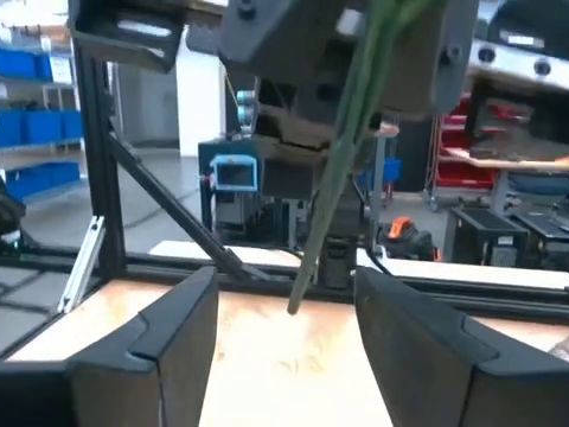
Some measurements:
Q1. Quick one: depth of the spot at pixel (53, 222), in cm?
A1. 329.9 centimeters

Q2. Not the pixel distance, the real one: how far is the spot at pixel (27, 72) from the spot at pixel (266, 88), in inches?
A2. 154.0 inches

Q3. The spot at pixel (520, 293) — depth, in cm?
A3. 56.5 centimeters

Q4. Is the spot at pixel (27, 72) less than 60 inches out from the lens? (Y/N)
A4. N

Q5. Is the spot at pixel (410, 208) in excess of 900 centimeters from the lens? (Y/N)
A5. N

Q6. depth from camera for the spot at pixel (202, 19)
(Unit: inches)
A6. 5.5 inches

